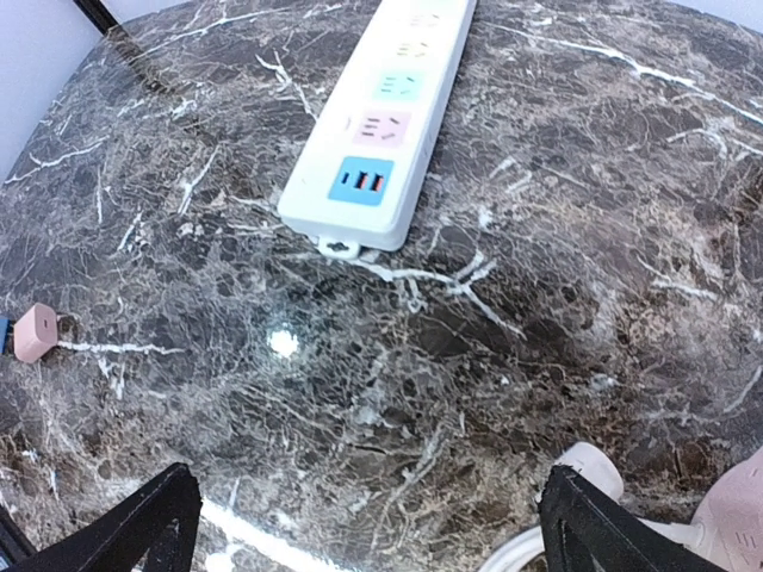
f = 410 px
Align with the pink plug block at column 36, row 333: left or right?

left

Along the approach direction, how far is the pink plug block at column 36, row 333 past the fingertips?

approx. 6.7 inches

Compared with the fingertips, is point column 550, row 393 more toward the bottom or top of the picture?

top

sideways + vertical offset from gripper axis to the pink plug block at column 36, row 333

left by 11.7 inches, down by 2.7 inches

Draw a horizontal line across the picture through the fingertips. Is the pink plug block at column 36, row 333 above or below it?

above

